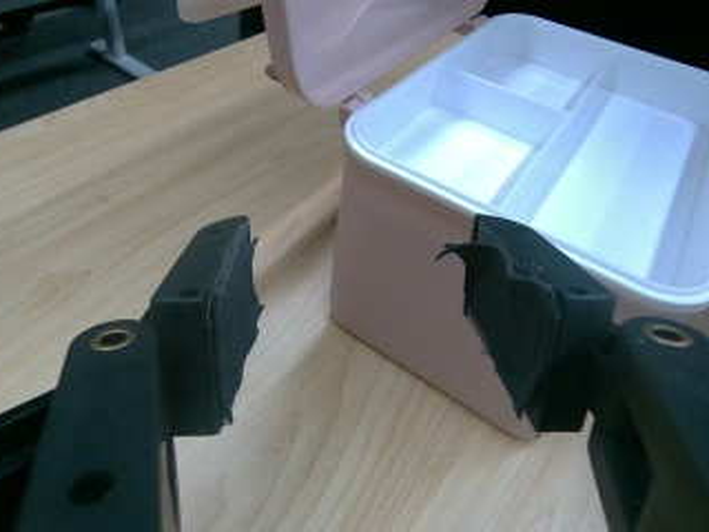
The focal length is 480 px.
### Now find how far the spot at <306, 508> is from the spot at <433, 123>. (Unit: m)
~0.208 meters

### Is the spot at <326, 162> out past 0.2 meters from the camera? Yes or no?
Yes.

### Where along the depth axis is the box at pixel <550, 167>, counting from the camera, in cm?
Close to 24.3 centimeters.

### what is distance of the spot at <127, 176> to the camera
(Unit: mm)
It's 365 millimeters away.

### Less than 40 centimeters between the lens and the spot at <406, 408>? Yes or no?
Yes.

